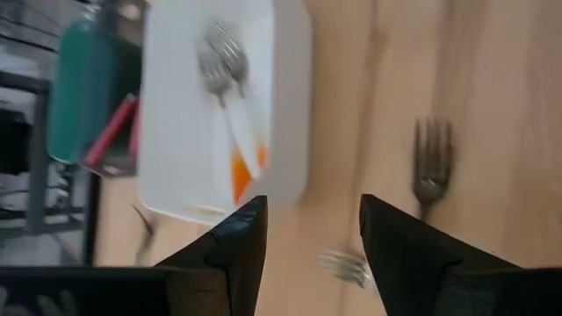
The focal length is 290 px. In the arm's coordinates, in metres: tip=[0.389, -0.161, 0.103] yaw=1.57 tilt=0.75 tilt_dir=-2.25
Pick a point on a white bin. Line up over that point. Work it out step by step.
White bin: pixel (220, 105)
Spot straight below the gripper: (393, 199)
Offset right in the picture ~ -0.173 m
Offset up in the picture ~ 0.096 m
Picture right, in the arm's axes = (cos(yaw), sin(yaw)) = (cos(1.57), sin(1.57)) = (0.001, 1.000)
Picture up, in the arm's axes = (-sin(yaw), cos(yaw)) = (-1.000, 0.001)
Move = offset right * picture right + offset up * picture up = -0.173 * (0.001, 1.000) + 0.096 * (-1.000, 0.001) = (-0.096, -0.173) m
Target = tip + move = (0.389, -0.161) + (-0.096, -0.173) = (0.293, -0.334) m
Distance to move = sqrt((-0.096)**2 + (-0.173)**2) = 0.198 m
Lined up before the move (within 0.02 m)? 0.198 >= 0.02, so no
